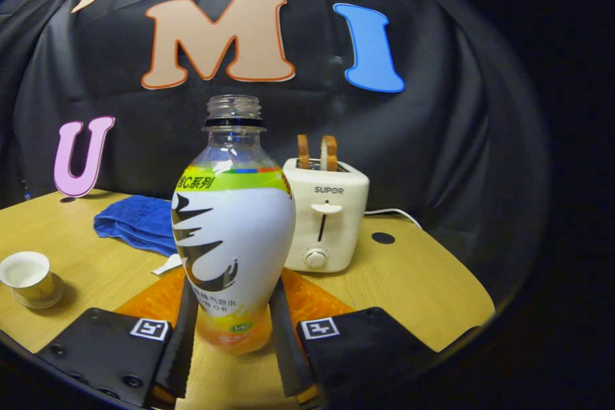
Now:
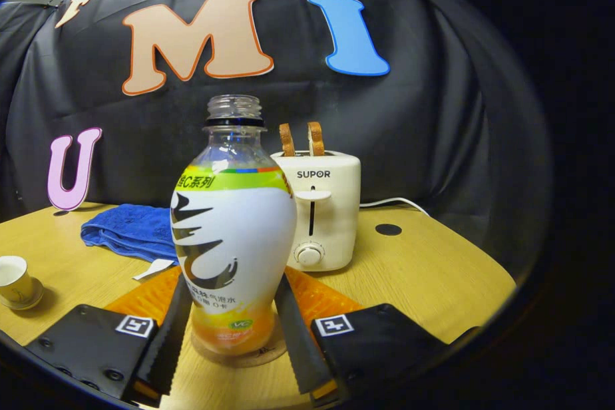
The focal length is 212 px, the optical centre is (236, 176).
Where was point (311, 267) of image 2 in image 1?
[316, 268]
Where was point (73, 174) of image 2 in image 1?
[82, 161]
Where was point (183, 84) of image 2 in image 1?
[204, 82]
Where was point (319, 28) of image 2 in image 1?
[342, 40]
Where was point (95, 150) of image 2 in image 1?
[107, 139]
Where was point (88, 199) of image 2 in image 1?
[96, 186]
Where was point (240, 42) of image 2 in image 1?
[265, 47]
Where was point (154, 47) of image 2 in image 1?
[177, 43]
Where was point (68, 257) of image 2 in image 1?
[82, 248]
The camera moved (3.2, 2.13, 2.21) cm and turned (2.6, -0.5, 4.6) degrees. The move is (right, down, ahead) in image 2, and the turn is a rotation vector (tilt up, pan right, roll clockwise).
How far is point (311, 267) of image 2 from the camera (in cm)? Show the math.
In image 1: (316, 268)
Lens distortion: too large to triangulate
Depth by eye ≈ 22.2 cm
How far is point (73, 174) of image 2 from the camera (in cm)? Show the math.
In image 1: (82, 161)
Lens distortion: too large to triangulate
Depth by eye ≈ 56.4 cm
